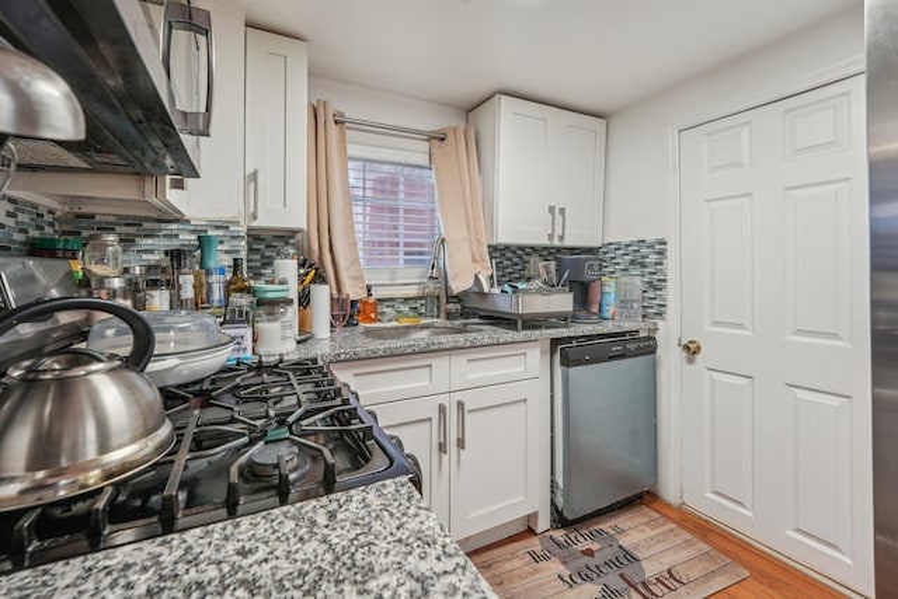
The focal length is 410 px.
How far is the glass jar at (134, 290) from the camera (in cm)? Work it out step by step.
Endpoints: (137, 265), (137, 310)
True size ≈ 14.5 cm
Apparent size = 310 - 265 = 45 px
Distance = focal length * true size / apparent size = 410 * 14.5 / 45 = 132.1 cm
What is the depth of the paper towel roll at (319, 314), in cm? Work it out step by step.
Endpoints: (320, 283), (321, 339)
True size ≈ 23.4 cm
Apparent size = sqrt((321 - 320)^2 + (339 - 283)^2) = 56 px
Distance = focal length * true size / apparent size = 410 * 23.4 / 56 = 171.3 cm
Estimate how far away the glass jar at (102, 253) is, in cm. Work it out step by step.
Endpoints: (101, 233), (101, 277)
True size ≈ 12.9 cm
Apparent size = 277 - 233 = 44 px
Distance = focal length * true size / apparent size = 410 * 12.9 / 44 = 120.2 cm
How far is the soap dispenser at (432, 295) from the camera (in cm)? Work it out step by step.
Endpoints: (432, 277), (431, 318)
True size ≈ 23.9 cm
Apparent size = sqrt((432 - 431)^2 + (318 - 277)^2) = 41 px
Distance = focal length * true size / apparent size = 410 * 23.9 / 41 = 239.0 cm
